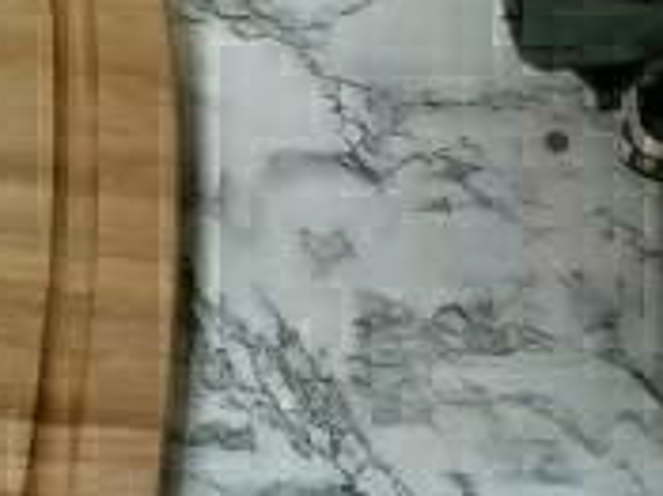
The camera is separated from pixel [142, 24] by 27.4 cm.
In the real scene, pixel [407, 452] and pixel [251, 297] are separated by 5.1 cm, point to point.
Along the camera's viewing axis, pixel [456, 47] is 29.8 cm out.
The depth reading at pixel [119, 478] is 23.9 cm.
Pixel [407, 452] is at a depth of 26.2 cm.
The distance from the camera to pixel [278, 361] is 26.8 cm.
